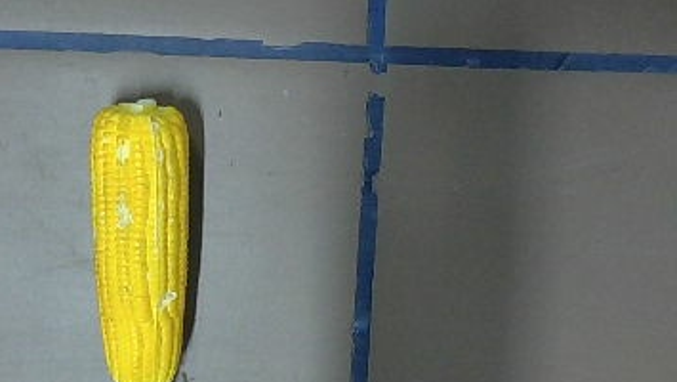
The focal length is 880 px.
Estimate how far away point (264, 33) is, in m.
0.479
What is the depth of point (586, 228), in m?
0.501
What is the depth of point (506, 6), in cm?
47.7
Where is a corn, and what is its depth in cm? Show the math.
Location: (140, 138)
Endpoints: (96, 265), (185, 265)
Apparent size = 185 - 96 = 89 px
True size ≈ 4.6 cm
Depth = focal length * true size / apparent size = 880 * 4.6 / 89 = 45.5 cm
